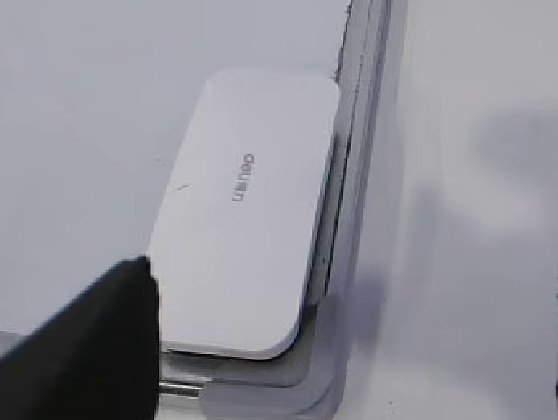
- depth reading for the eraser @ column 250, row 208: 30.9 centimeters
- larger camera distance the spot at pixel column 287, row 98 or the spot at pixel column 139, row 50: the spot at pixel column 139, row 50
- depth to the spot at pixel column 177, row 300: 29.6 centimeters
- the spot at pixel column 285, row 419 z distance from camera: 29.7 centimeters
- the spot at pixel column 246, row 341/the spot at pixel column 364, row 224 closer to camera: the spot at pixel column 246, row 341
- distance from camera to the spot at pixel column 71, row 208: 35.5 centimeters
